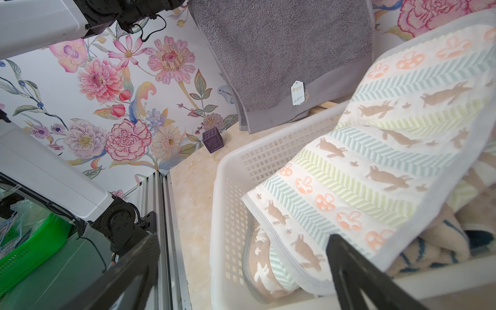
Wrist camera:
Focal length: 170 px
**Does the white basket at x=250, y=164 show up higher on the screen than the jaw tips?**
yes

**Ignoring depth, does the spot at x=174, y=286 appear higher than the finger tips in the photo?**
no

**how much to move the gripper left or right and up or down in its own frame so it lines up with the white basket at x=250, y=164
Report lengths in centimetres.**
right 1.5, down 10.5

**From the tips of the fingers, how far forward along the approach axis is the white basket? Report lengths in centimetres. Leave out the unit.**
25.6

